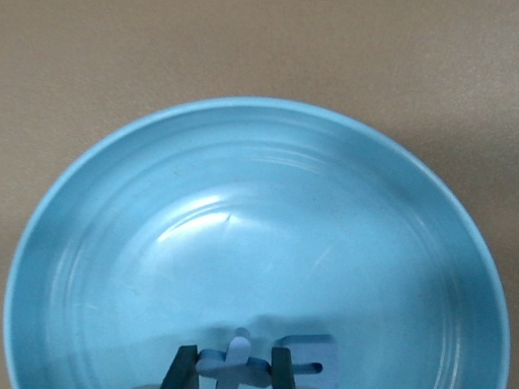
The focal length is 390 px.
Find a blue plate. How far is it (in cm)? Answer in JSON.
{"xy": [254, 283], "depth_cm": 17.4}
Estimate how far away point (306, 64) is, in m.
0.160
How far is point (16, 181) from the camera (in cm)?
17.8
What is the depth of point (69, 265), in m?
0.172
